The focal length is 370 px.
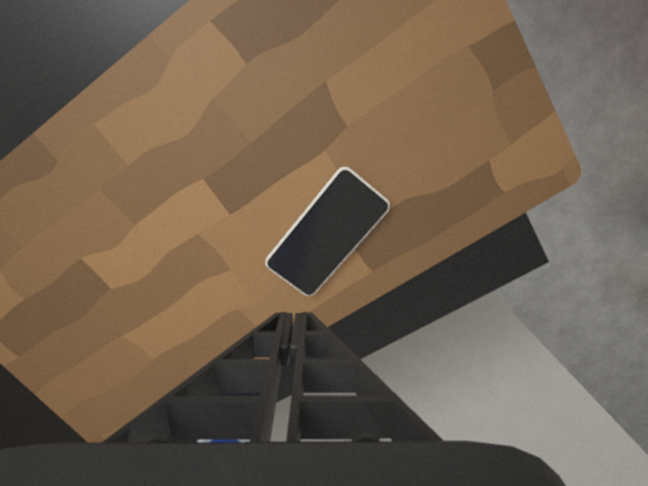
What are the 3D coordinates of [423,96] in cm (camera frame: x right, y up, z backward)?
(9.7, 14.3, -36.0)

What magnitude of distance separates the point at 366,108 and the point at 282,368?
320 millimetres

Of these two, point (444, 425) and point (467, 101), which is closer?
point (467, 101)

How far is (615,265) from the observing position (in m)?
1.337

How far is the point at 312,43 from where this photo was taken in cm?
34.7

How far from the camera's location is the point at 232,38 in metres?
0.347

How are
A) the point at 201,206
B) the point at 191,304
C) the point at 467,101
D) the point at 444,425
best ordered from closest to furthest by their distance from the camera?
the point at 467,101 → the point at 201,206 → the point at 191,304 → the point at 444,425

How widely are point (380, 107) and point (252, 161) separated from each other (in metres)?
0.139

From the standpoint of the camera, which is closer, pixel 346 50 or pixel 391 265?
pixel 346 50

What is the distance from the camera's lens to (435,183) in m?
0.387

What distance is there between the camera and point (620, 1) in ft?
3.528

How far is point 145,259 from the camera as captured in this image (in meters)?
0.419

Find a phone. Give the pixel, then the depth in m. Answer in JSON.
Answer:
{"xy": [327, 232], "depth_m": 0.397}

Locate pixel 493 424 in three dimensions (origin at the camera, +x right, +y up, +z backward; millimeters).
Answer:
(310, -332, -675)

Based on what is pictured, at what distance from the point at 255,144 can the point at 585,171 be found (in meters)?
1.280

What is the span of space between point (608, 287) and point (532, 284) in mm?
280

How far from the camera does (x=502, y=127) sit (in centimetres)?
36.8

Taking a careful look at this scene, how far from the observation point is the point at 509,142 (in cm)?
37.3
